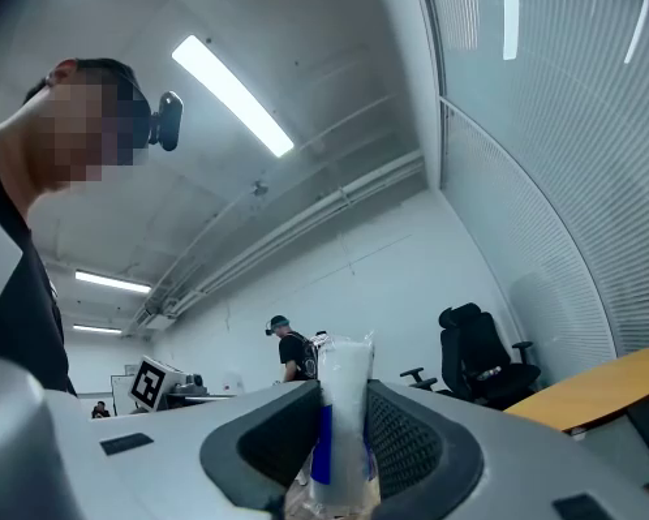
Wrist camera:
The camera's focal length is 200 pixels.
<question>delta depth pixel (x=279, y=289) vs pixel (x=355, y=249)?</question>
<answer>1.3 ft</answer>
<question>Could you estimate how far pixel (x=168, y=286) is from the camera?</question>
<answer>12.2 ft</answer>
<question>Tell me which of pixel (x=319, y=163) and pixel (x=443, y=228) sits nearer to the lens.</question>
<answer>pixel (x=443, y=228)</answer>
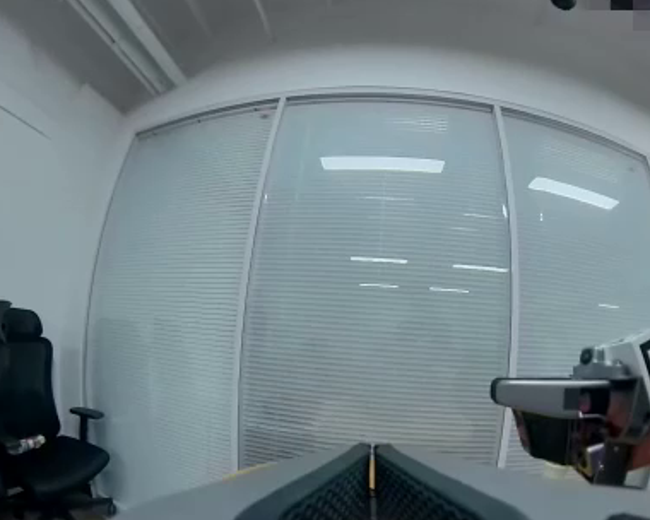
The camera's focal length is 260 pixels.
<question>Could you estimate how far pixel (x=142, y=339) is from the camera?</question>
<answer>3.7 ft</answer>
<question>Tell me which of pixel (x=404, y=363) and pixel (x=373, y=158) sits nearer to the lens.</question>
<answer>pixel (x=404, y=363)</answer>
